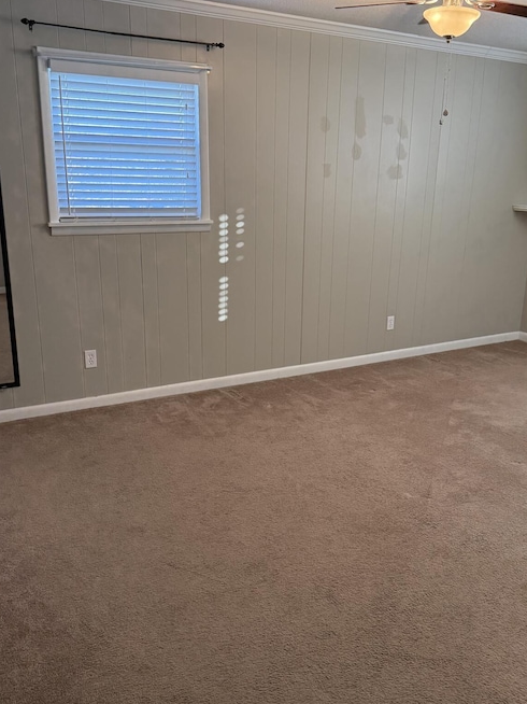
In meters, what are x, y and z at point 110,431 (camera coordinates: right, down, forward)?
(-0.92, 0.47, 3.83)

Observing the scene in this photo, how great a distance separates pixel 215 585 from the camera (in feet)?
7.98

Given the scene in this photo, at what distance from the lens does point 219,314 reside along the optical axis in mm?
4475

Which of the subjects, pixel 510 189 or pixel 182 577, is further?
pixel 510 189

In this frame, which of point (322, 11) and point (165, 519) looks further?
point (322, 11)

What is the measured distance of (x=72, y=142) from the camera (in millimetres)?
3764

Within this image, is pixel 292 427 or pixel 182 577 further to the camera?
pixel 292 427

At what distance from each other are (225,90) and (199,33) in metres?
0.36

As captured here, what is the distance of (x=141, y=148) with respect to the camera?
156 inches

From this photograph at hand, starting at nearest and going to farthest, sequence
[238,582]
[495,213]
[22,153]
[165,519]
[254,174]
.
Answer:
[238,582], [165,519], [22,153], [254,174], [495,213]

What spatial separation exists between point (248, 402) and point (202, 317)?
2.21ft

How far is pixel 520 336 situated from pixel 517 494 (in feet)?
10.9

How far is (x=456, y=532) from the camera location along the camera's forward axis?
2.79 m

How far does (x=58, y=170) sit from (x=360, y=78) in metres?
2.28

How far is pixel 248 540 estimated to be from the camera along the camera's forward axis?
2.71 m

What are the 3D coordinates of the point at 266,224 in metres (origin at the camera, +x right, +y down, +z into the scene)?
(0.02, -0.91, 4.50)

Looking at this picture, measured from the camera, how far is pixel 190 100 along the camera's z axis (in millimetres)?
4033

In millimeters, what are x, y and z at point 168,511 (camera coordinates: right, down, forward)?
(-438, 738, 2948)

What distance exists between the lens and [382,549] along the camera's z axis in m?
2.66

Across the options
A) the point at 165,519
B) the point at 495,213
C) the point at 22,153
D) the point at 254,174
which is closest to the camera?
the point at 165,519

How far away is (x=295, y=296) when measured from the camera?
15.6 ft

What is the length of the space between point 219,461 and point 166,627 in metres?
1.29

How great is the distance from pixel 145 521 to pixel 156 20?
2.91m
